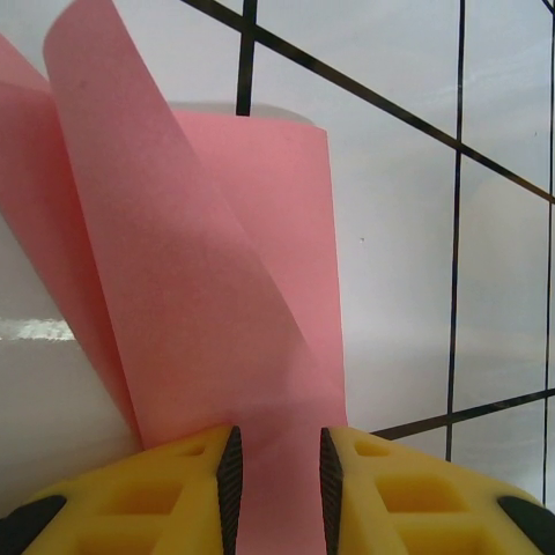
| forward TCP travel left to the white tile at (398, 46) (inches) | 4 |
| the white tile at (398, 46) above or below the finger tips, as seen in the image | above |
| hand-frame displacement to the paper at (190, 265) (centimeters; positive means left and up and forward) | (2, 4, 1) |
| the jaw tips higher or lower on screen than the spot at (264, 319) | lower |
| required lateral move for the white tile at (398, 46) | right |
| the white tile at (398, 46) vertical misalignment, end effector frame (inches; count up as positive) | 3 |
